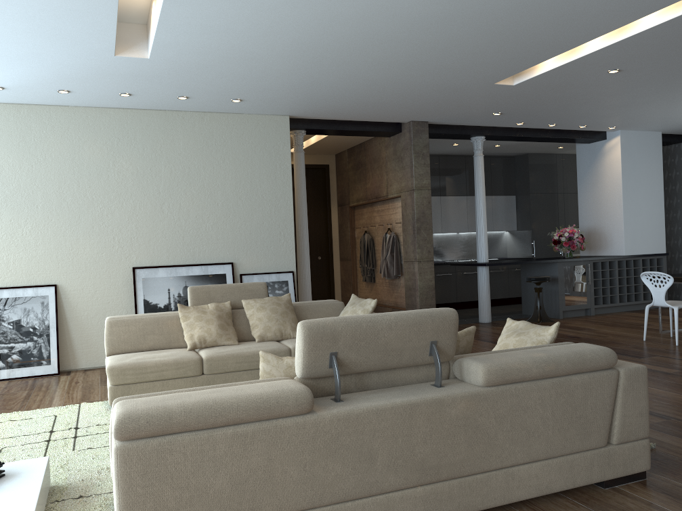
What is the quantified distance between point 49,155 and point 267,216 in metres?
2.57

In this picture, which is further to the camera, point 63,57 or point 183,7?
point 63,57

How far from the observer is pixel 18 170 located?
659 centimetres

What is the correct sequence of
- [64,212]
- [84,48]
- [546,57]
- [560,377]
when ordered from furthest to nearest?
1. [64,212]
2. [546,57]
3. [84,48]
4. [560,377]

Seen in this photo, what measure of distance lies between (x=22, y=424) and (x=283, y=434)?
315 centimetres

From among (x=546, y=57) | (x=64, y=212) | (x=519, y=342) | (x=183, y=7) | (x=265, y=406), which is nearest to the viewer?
(x=265, y=406)

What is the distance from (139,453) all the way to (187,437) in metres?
0.18

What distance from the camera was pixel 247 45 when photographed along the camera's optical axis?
5.07m

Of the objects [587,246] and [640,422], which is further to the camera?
[587,246]

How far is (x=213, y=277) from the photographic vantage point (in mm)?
7328

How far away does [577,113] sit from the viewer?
331 inches

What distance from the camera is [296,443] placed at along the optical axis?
236 cm

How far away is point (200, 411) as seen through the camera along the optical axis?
7.32 ft

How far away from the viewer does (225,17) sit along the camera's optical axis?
14.6 feet

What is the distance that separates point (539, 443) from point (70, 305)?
5633 mm

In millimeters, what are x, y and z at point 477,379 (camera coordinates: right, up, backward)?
(620, -565, -2739)

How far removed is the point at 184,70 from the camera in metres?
5.66

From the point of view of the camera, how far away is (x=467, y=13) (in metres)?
4.59

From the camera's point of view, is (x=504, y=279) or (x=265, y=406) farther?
(x=504, y=279)

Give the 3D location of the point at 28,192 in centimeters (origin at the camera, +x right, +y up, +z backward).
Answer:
(-346, 70, -662)

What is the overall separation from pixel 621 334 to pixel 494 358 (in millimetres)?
5630

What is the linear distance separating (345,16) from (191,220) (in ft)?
11.8

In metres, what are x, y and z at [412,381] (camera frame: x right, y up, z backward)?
(0.34, -0.60, -2.87)
